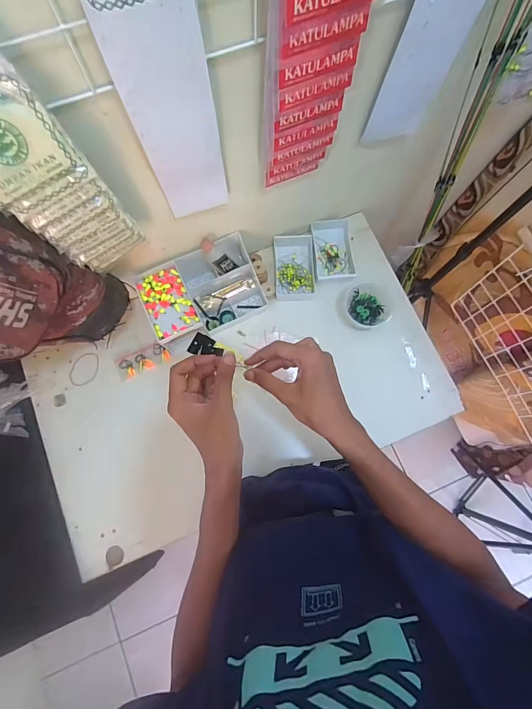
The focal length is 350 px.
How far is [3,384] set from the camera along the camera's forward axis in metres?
0.694

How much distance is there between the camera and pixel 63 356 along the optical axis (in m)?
0.729

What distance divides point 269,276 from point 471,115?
1.428ft

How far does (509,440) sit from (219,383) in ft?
3.812

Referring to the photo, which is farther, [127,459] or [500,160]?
[500,160]

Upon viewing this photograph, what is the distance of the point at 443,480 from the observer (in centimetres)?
135.9

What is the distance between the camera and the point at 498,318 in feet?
2.879

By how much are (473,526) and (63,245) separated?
1.562 m

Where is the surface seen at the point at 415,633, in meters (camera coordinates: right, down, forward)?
(0.104, 0.194, 0.241)

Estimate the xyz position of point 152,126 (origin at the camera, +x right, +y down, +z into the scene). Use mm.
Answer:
(-127, -256, 389)

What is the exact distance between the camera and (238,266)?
0.727 metres

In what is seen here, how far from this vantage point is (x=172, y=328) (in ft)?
2.159

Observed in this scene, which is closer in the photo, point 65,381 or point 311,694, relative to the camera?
point 311,694

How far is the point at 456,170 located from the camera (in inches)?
24.31

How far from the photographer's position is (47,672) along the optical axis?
3.572 ft

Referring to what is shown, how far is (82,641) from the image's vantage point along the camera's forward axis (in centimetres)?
116.3

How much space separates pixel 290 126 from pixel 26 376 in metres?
0.683

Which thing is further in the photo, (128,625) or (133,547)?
(128,625)

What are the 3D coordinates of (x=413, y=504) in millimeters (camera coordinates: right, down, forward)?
(151, 154, 355)

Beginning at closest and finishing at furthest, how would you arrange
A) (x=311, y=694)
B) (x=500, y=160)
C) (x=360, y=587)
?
(x=311, y=694)
(x=360, y=587)
(x=500, y=160)

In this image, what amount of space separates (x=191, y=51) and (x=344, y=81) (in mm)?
201

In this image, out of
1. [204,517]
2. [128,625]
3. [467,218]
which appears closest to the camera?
[204,517]

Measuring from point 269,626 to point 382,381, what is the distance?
1.779ft
